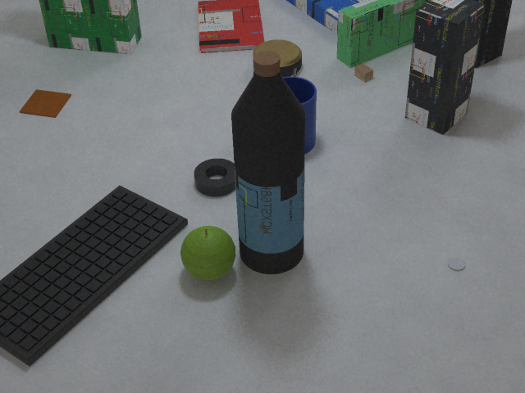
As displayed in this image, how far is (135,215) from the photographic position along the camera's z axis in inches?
47.34

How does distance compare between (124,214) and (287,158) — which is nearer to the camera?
(287,158)

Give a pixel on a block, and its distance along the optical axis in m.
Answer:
(363, 73), 1.453 m

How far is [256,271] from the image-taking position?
1.139 meters

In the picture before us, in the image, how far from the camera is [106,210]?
47.77 inches

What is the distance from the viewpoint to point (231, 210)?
123.0 centimetres

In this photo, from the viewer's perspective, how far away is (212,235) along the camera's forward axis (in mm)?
1099

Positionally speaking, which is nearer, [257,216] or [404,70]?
[257,216]

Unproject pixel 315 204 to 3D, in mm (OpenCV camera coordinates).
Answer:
(77, 11, 1236)

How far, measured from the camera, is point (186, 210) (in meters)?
1.234

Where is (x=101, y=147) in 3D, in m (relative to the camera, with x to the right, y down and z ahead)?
(-0.255, -0.077, 1.347)

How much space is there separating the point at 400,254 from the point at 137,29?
2.288ft

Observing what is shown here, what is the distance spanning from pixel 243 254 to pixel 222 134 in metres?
0.287

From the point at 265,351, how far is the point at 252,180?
210 millimetres

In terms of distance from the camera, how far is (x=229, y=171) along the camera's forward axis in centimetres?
126.6

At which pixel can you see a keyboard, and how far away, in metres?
(79,270), 1.130 metres

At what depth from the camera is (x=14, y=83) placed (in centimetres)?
148.6

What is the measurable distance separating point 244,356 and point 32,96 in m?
0.666
